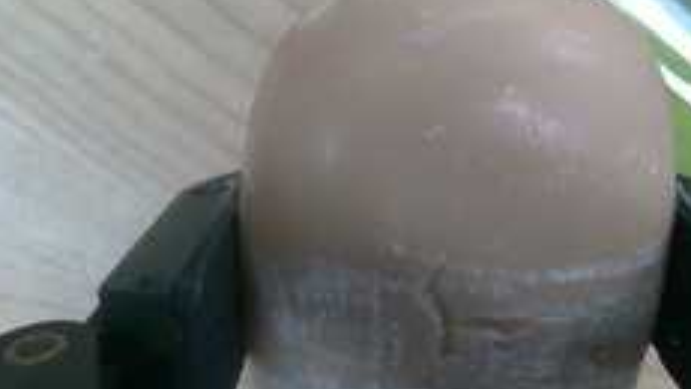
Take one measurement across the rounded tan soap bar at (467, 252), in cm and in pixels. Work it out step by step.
Actual size ≈ 5.2 cm
Endpoints: (246, 252), (665, 252)
Size in pixels = 665 − 246 = 419 px
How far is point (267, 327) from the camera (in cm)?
8.1
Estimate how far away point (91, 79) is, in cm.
13.6
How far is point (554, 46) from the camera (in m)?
0.07
